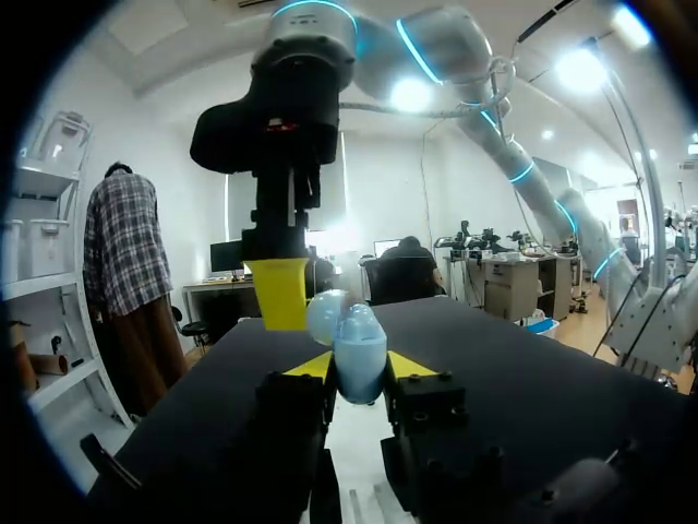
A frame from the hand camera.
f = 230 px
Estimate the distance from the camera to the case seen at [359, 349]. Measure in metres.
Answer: 0.095 metres
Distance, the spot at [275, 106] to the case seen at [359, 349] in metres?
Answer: 0.144 metres
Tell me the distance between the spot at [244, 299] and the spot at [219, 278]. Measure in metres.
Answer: 0.402 metres
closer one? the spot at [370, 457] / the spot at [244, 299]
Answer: The spot at [370, 457]
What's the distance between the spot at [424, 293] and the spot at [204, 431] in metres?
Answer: 1.503 metres
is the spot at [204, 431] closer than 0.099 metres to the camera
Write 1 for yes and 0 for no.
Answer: 0
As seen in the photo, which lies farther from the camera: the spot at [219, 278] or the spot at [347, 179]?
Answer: The spot at [347, 179]
